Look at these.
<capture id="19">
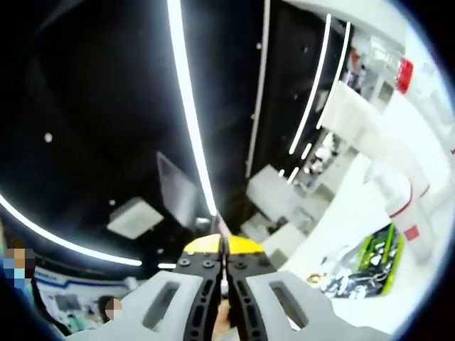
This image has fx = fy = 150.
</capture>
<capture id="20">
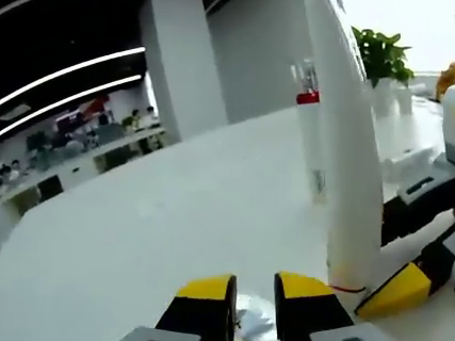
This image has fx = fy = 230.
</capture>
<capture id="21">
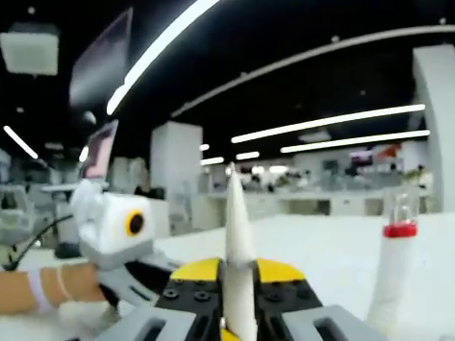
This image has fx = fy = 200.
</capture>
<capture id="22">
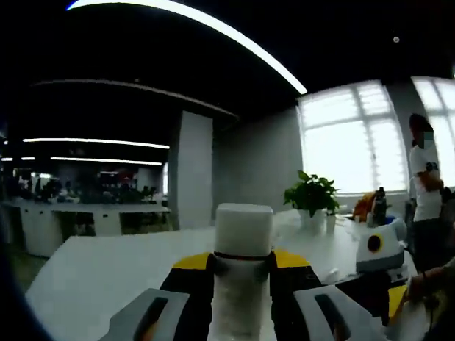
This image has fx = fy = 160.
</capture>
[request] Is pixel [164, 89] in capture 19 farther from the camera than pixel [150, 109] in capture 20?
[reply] No.
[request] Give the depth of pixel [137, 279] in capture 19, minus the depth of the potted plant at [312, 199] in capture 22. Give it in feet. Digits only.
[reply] 9.3
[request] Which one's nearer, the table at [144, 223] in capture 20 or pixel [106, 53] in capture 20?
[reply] table at [144, 223] in capture 20
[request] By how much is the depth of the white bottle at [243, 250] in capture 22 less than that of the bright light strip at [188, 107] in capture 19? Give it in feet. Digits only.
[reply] 5.7
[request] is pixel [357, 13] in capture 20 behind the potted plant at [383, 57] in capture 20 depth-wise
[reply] Yes.
